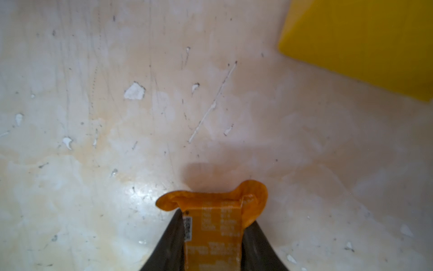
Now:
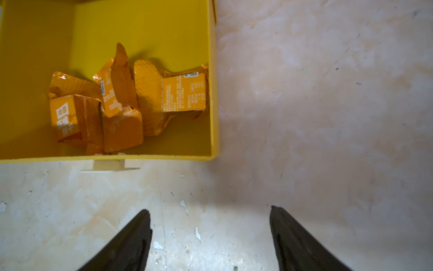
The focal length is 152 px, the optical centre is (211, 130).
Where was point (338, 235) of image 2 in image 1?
out of view
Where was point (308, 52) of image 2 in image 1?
out of view
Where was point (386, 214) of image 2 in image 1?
out of view
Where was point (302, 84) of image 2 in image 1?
out of view
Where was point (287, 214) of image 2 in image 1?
on the gripper
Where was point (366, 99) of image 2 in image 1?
out of view
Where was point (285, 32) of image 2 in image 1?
out of view
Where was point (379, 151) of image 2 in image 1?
out of view
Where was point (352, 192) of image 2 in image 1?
out of view
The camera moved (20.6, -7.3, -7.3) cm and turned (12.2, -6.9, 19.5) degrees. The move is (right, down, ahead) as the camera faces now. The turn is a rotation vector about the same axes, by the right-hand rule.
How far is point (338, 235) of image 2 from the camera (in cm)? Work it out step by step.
In image 1: out of view, so can't triangulate
Estimated depth ≈ 12.7 cm
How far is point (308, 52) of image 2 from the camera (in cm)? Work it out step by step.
In image 1: out of view, so can't triangulate
Estimated depth ≈ 15.2 cm
